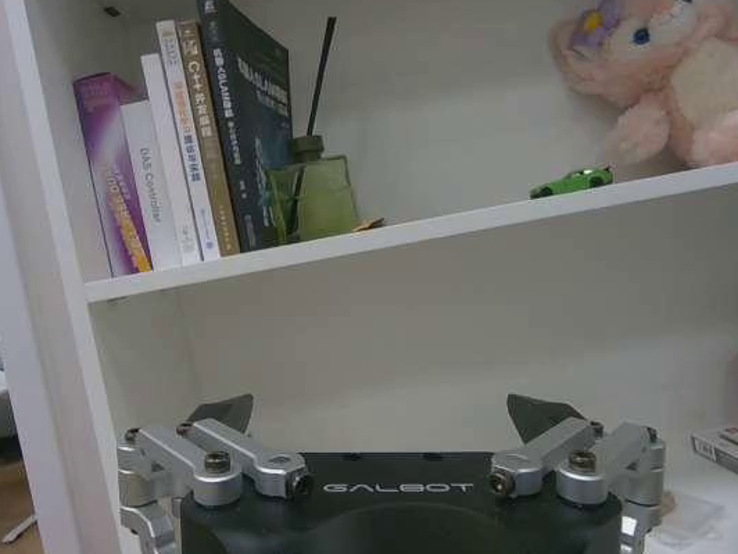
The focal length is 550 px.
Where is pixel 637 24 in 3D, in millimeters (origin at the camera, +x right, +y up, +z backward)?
(306, 289, -630)

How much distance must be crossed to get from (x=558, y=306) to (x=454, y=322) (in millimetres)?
139

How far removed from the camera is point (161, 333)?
0.644 m

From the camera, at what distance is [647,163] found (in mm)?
704

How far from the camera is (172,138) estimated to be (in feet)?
1.742

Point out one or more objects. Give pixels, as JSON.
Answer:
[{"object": "tiny green toy car", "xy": [572, 185]}]

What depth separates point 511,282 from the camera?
0.727 metres

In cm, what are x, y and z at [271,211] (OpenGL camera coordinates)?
(-10.6, 7.1, -58.8)

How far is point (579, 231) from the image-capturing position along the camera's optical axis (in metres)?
0.724

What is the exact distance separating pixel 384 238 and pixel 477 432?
375mm

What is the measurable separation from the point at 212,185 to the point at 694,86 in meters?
0.540

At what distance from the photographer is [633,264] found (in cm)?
72.7

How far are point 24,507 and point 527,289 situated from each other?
10.331 feet

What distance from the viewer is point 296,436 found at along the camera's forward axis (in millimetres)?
739

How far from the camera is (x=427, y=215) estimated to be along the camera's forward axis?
0.724 m

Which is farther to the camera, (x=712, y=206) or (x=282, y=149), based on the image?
(x=712, y=206)

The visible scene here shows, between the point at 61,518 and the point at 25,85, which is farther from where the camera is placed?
the point at 61,518

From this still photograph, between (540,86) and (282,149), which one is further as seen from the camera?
(540,86)
